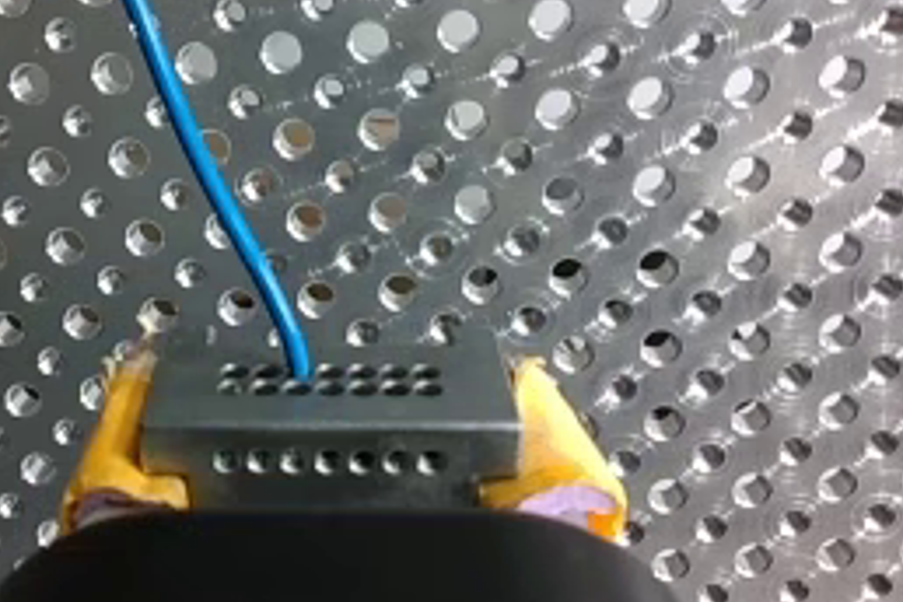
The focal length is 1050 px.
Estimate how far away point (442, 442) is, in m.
0.113
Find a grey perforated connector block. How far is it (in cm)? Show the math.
Position in the image: (383, 435)
Edge pixels: (145, 421), (516, 421)
Size in the image = 516 - 145 = 371 px
True size ≈ 4.0 cm
Distance = focal length * true size / size in the image = 1050 * 4.0 / 371 = 11.3 cm
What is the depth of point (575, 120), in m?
0.237
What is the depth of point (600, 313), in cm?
25.2
